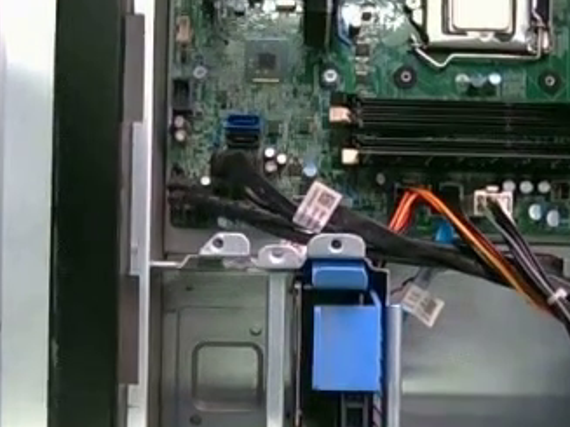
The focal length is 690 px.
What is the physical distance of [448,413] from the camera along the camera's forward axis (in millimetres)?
362

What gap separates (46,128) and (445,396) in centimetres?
25.8

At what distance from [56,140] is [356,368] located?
11.0cm

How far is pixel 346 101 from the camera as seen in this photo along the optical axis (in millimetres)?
344

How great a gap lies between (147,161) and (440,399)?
0.232 metres

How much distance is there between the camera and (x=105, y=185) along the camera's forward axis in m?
0.197

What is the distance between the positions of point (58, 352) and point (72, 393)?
12mm

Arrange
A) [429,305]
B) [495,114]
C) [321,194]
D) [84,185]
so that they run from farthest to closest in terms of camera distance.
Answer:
[495,114], [429,305], [321,194], [84,185]

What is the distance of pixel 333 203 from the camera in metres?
0.281

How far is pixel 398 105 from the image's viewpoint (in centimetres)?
35.3

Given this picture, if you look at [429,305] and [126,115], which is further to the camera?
[429,305]

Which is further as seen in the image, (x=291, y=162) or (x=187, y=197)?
(x=291, y=162)

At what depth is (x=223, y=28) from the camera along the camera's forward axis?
0.364 m

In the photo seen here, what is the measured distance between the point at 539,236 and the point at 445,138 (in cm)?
7.2

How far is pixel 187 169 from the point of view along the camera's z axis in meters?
0.355

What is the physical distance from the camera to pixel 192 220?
0.348 meters

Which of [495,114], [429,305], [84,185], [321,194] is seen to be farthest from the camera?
[495,114]

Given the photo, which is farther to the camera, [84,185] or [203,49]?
[203,49]

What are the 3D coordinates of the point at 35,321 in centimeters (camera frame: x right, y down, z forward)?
(-13.3, 5.8, 36.8)

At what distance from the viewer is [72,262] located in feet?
0.640

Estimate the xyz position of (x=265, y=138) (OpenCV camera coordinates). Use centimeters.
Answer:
(-0.9, -3.7, 35.7)

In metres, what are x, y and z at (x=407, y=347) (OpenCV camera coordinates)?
(0.066, 0.072, 0.366)

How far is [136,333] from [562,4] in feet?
0.945
